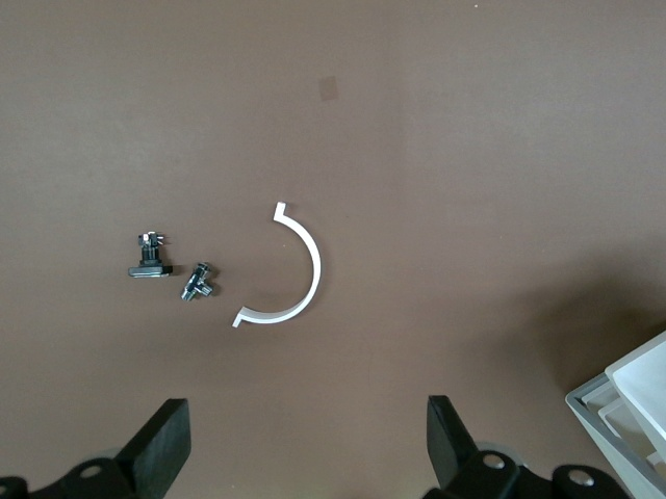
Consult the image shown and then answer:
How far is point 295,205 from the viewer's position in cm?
57.2

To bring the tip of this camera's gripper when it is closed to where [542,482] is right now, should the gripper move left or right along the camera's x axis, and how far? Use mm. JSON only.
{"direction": "right", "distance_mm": 63}

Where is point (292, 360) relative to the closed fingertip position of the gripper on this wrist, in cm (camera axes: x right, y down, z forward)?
(-5.6, 10.0, 45.0)

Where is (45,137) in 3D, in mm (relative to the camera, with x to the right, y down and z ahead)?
(-416, -166, 571)

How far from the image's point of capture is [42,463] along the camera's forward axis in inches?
26.18

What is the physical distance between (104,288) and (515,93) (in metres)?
0.65

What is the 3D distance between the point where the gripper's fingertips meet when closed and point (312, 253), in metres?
0.42

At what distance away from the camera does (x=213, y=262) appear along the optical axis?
23.31 inches

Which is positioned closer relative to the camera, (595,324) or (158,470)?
(158,470)

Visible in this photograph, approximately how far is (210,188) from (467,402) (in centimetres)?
49.9

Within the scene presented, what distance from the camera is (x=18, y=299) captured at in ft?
2.02

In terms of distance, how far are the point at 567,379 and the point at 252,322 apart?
0.48 metres

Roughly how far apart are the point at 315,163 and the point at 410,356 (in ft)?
1.03

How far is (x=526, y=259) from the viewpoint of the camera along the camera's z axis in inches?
22.50

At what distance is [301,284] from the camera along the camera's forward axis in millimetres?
592

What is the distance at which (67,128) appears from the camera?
1.862 feet

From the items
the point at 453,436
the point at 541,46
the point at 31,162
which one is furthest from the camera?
the point at 31,162

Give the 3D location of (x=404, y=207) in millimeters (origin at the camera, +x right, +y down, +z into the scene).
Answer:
(95, -65, 566)

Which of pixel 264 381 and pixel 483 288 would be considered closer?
pixel 483 288

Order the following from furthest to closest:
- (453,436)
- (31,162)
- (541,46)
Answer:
1. (31,162)
2. (541,46)
3. (453,436)

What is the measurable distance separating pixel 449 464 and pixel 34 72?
2.304ft

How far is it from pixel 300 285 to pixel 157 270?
0.676 ft

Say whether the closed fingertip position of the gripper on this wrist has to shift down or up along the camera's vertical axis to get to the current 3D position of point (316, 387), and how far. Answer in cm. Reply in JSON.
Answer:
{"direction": "down", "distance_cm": 14.3}

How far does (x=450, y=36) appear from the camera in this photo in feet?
1.72

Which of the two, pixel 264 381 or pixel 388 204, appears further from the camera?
pixel 264 381

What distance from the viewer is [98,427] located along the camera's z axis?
0.65m

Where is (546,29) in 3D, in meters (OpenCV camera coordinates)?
(0.273, -0.291, 0.518)
